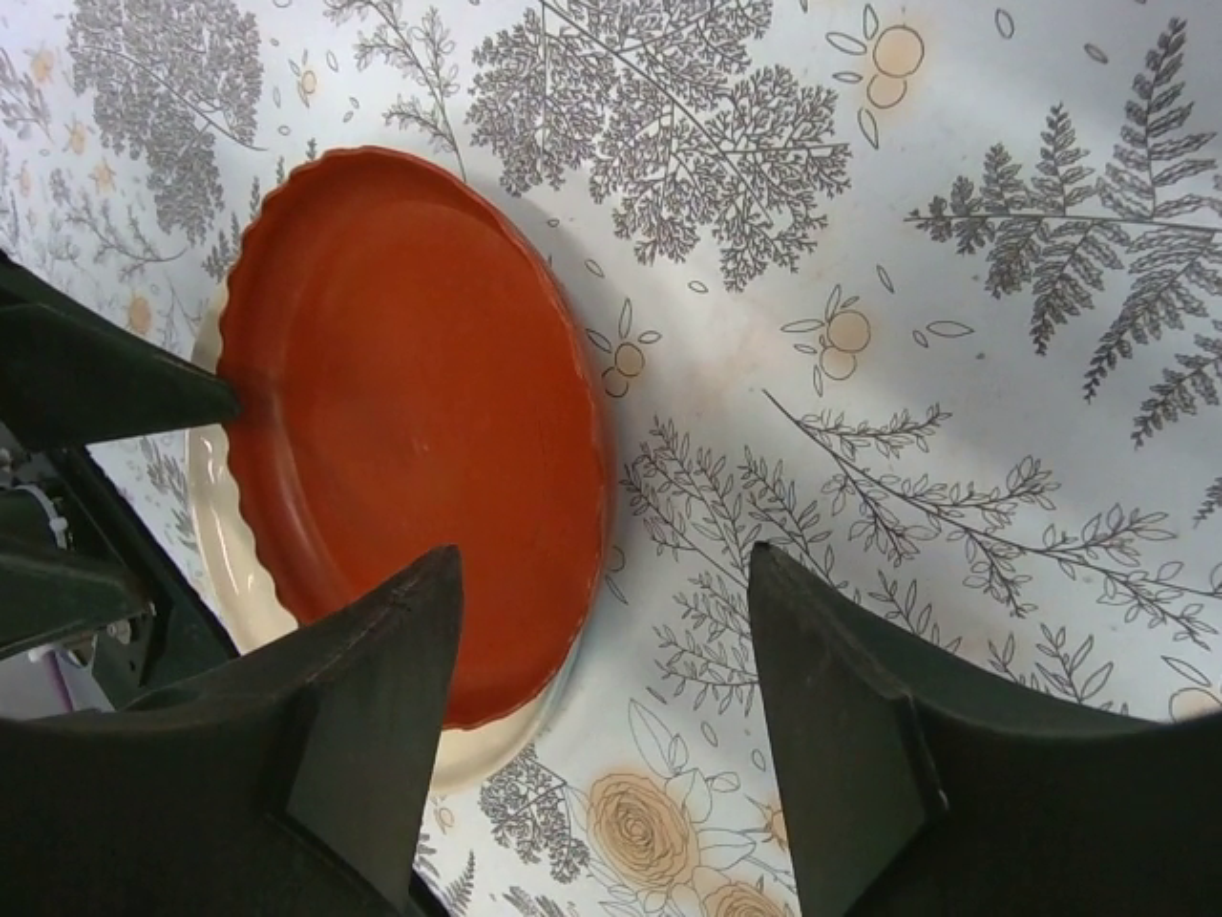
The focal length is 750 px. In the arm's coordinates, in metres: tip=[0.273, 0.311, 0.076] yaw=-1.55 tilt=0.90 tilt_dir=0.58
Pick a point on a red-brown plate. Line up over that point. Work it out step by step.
Red-brown plate: pixel (401, 358)
Where the gripper would land: (733, 511)
Offset right in the image ≈ -0.107 m
Offset up in the image ≈ 0.040 m
Image right, in the arm's axes = (cos(yaw), sin(yaw)) = (cos(-1.55), sin(-1.55)) = (0.021, -1.000)
Image up, in the arm's axes = (-sin(yaw), cos(yaw)) = (1.000, 0.021)
Move = offset right * image right + offset up * image up = -0.107 * (0.021, -1.000) + 0.040 * (1.000, 0.021) = (0.038, 0.108) m
Target = tip + move = (0.273, 0.311) + (0.038, 0.108) = (0.311, 0.419) m
Length of the move = sqrt(0.038^2 + 0.108^2) = 0.114 m
Already lined up (within 0.02 m)? 0.114 >= 0.02, so no
